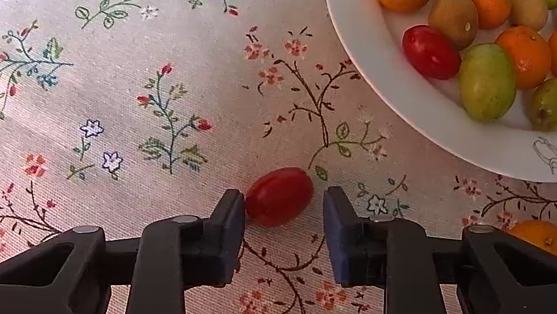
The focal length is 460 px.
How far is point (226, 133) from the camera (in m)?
0.191
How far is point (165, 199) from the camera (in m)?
0.171
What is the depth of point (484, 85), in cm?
18.6
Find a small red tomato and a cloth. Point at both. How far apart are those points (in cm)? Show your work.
Small red tomato: at (278, 198), depth ≈ 16.3 cm
Cloth: at (149, 54), depth ≈ 20.9 cm
Difference across the image ≈ 8.3 cm
Depth difference = 20.9 − 16.3 = 4.6 cm
Distance = √(difference across the image² + depth difference²) = √(8.3² + 4.6²) = 9.5 cm
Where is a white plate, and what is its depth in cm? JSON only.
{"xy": [506, 145], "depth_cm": 18.9}
